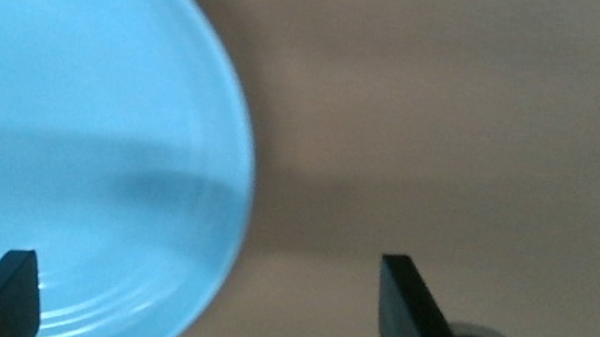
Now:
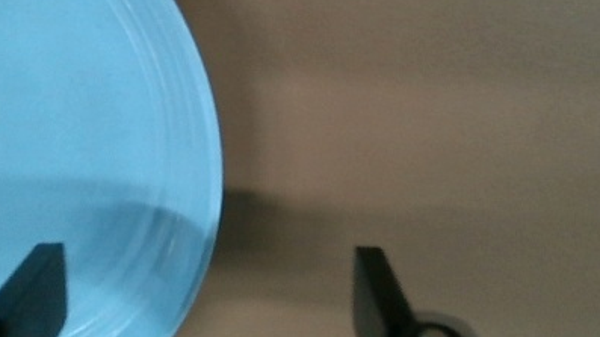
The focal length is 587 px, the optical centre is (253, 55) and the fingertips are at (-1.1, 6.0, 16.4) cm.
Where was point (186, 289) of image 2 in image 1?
[228, 247]
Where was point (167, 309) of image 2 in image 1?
[212, 264]
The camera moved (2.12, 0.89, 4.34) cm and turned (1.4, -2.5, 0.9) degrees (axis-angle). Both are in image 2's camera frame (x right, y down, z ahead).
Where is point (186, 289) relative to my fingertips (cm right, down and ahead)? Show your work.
Match in image 1: (228, 247)
Lens distortion: small
With the camera's turn undone = (228, 247) rotated by (-1.4, 2.5, -0.9) degrees = (257, 263)
Disparity in x = 257 - 186 = 71 px
Pixels from centre = 257 - 253 = 4 px
Depth = (focal length * move right - pixels from centre * move ahead) / disparity = (587 * 2.12 - 4 * 4.34) / 71 = (1244.44 - 17.36) / 71 = 1227.08 / 71 = 17.3 cm
Right of the camera = (x - centre x) * depth / focal length = (186 - 253) * 17.3 / 587 = -2.0 cm
Down from the camera = (y - centre y) * depth / focal length = (289 - 55) * 17.3 / 587 = 6.9 cm
From the fingertips = (right, down, depth) - fingertips = (-2.0, 6.9, 17.3) - (-1.1, 6.0, 16.4) = (-0.9, 0.9, 0.9) cm
Would the fingertips close on that exact spot? maybe
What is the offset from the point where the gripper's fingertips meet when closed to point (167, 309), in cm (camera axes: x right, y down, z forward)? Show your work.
Match in image 1: (212, 264)
Lens distortion: small
With the camera's turn undone = (212, 264) rotated by (-1.4, 2.5, -0.9) degrees = (241, 280)
Disparity in x = 241 - 167 = 74 px
Pixels from centre = 241 - 253 = -12 px
Depth = (focal length * move right - pixels from centre * move ahead) / disparity = (587 * 2.12 - (-12) * 4.34) / 74 = (1244.44 - (-52.08)) / 74 = 1296.52 / 74 = 17.5 cm
Right of the camera = (x - centre x) * depth / focal length = (167 - 253) * 17.5 / 587 = -2.6 cm
Down from the camera = (y - centre y) * depth / focal length = (309 - 55) * 17.5 / 587 = 7.6 cm
From the fingertips = (right, down, depth) - fingertips = (-2.6, 7.6, 17.5) - (-1.1, 6.0, 16.4) = (-1.5, 1.6, 1.1) cm
Would the fingertips close on that exact spot? maybe
